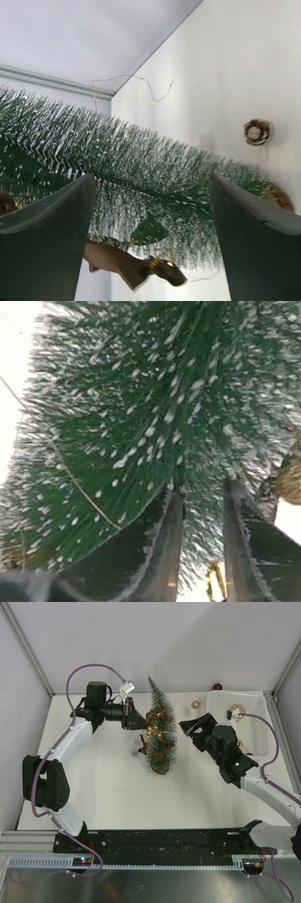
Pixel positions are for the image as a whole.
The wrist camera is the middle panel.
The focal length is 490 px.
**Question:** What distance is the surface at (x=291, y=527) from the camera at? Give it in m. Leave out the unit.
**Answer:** 0.485

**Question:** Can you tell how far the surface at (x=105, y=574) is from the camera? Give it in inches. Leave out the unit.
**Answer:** 3.2

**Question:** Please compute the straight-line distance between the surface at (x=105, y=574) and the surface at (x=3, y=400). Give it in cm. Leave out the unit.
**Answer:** 34.2

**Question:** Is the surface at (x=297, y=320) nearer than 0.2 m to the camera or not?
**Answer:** yes

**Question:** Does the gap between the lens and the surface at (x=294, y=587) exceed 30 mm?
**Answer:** yes

